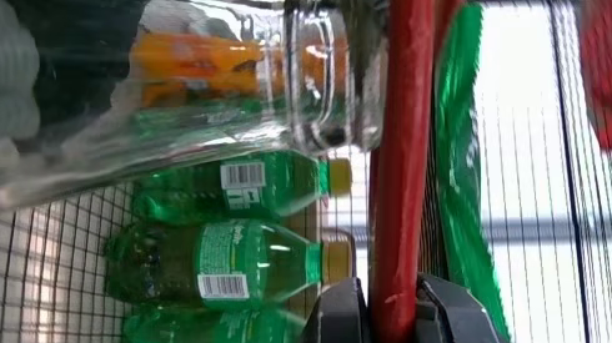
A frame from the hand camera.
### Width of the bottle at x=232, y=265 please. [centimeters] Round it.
6 centimetres

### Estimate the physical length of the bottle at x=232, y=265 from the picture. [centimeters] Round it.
16 centimetres

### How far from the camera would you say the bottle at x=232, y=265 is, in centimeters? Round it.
31 centimetres

